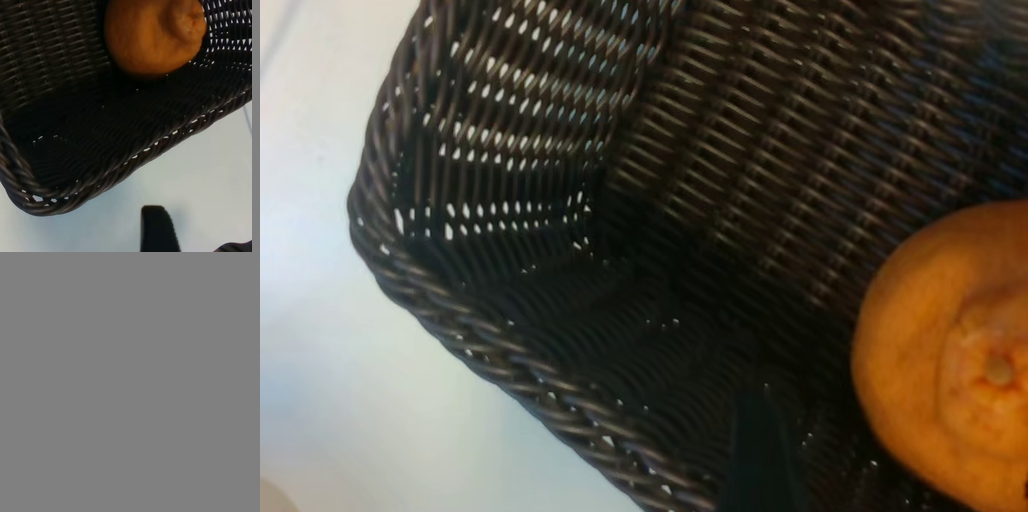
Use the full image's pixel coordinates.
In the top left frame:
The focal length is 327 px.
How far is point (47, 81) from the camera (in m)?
0.305
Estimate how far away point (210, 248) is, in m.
0.455
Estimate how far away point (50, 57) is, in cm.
30.4
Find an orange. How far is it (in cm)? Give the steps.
Position in the image: (152, 26)
Endpoints: (104, 25), (206, 25)
Span in pixels = 206 - 104 = 102 px
True span ~ 9.4 cm
Distance from the camera = focal length * true span / span in pixels = 327 * 9.4 / 102 = 30.1 cm
